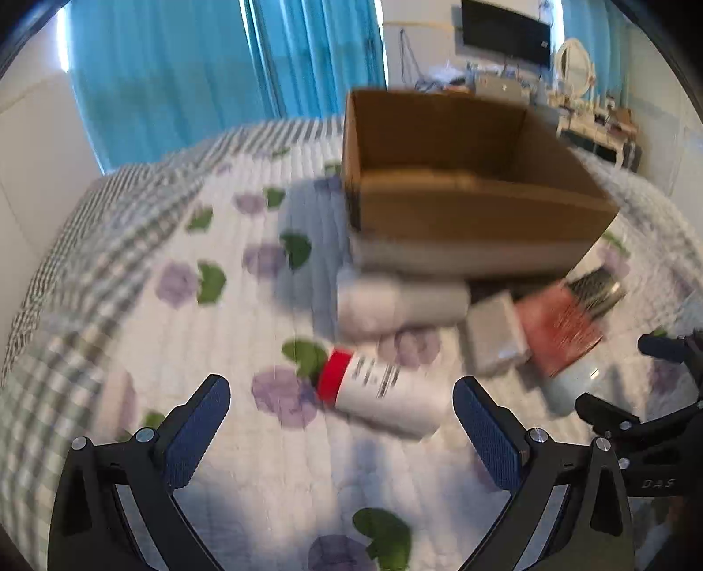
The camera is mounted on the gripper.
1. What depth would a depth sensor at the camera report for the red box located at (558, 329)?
approximately 166 mm
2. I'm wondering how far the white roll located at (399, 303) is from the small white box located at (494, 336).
approximately 74 mm
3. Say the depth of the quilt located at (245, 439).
approximately 129 mm
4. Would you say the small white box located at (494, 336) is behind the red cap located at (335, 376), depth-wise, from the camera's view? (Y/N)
Y
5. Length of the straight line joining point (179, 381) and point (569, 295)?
approximately 291 mm
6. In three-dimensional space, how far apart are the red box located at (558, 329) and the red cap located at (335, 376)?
approximately 175 mm
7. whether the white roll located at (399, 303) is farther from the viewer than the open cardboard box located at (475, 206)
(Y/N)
Y
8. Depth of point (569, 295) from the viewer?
approximately 177 mm
